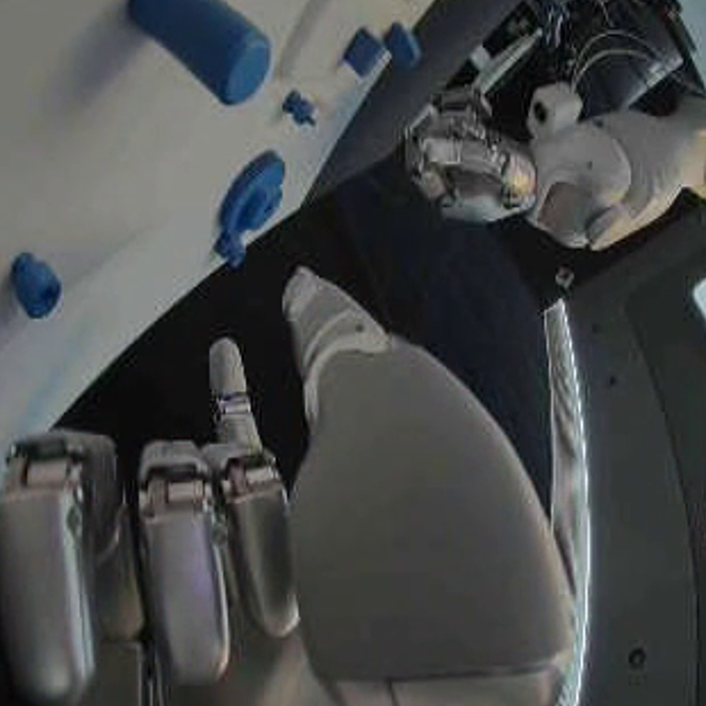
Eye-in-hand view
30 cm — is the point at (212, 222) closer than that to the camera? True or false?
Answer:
True
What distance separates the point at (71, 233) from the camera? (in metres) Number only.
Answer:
0.081
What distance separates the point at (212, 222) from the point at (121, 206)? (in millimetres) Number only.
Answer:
97
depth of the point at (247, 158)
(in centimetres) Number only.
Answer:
17.7
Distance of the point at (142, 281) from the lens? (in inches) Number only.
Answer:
6.2
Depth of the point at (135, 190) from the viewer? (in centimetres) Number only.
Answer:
10.4
